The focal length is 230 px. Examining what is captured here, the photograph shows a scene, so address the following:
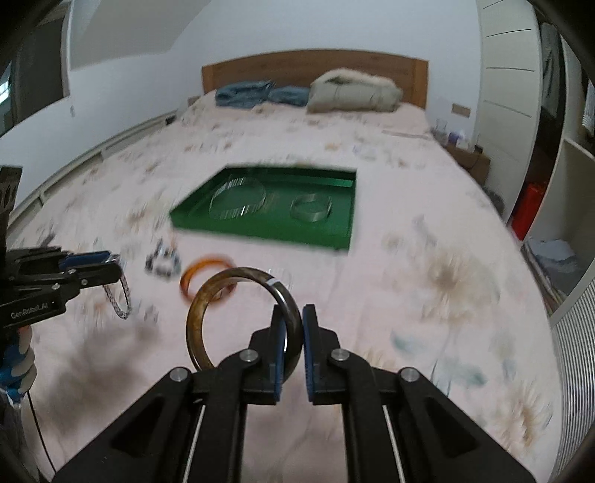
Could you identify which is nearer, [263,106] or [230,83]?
[263,106]

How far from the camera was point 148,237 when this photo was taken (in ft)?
1.161

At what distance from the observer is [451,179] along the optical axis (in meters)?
0.494

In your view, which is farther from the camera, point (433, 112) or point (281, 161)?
point (433, 112)

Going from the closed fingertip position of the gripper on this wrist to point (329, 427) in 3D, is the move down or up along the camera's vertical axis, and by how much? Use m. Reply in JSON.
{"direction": "down", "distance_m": 0.111}

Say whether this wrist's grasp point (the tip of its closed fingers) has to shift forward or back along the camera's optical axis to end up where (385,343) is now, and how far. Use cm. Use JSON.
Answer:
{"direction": "forward", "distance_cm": 7.1}

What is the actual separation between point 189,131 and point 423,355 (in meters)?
1.404

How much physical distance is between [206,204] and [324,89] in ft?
3.613

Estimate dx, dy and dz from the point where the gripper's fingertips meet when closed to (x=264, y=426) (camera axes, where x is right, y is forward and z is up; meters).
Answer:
(-0.026, 0.022, -0.114)

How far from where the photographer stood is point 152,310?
0.788ft

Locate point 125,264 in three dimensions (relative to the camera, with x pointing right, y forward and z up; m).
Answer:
(-0.278, 0.301, -0.025)

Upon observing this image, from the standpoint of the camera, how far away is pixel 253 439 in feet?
0.464

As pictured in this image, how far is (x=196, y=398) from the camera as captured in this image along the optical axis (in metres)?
0.057

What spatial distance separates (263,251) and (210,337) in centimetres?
14.0

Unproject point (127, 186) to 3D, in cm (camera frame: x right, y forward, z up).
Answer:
(-53.1, 56.5, 20.2)

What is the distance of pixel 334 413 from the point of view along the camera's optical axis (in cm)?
15.5

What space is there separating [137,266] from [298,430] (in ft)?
1.052

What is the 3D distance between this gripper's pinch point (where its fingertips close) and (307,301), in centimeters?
12.0

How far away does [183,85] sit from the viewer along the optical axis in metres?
1.634

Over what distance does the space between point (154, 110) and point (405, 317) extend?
8.068 feet

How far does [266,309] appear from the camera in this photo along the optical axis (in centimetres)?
24.3

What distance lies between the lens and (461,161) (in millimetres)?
1123

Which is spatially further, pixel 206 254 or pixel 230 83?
pixel 230 83

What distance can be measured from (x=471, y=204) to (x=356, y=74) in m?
1.157

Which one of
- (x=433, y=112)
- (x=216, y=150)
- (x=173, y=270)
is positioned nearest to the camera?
(x=173, y=270)

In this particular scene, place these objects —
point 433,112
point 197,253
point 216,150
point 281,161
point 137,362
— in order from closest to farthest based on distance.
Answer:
point 137,362 → point 197,253 → point 281,161 → point 216,150 → point 433,112

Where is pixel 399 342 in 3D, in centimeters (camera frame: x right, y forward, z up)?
(10.5, 19.8, -9.3)
